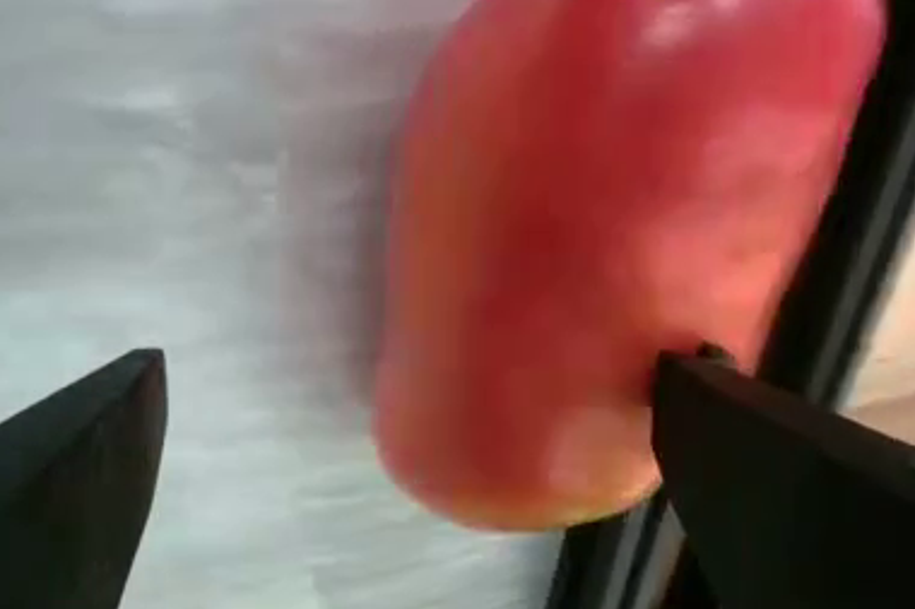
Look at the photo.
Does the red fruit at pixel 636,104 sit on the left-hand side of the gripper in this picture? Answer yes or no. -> no
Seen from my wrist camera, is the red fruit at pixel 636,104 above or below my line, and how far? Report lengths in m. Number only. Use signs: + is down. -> -0.04
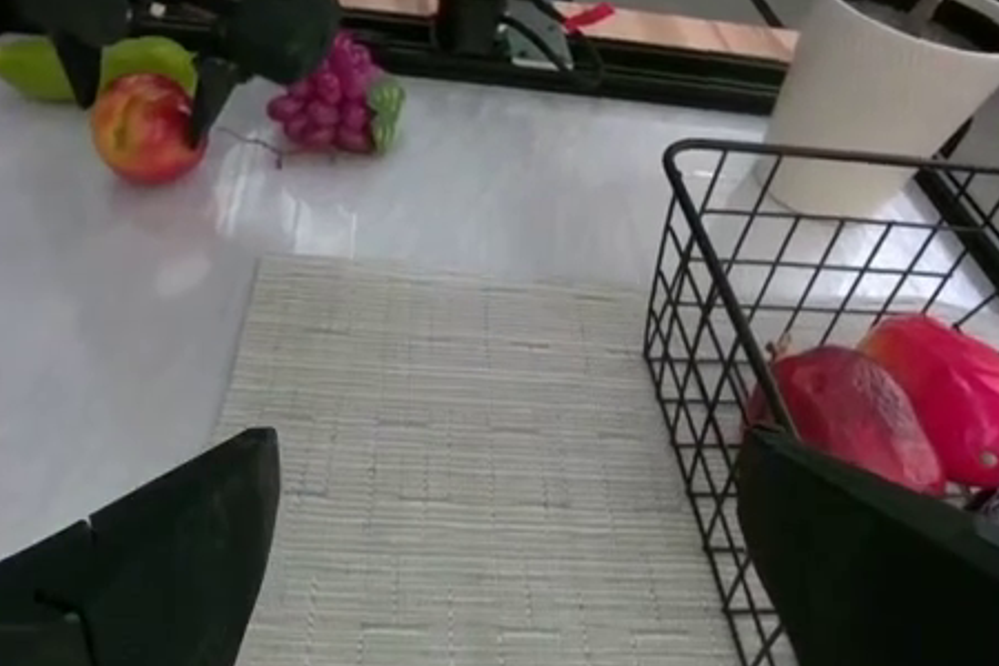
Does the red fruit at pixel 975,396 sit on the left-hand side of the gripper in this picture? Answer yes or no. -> no
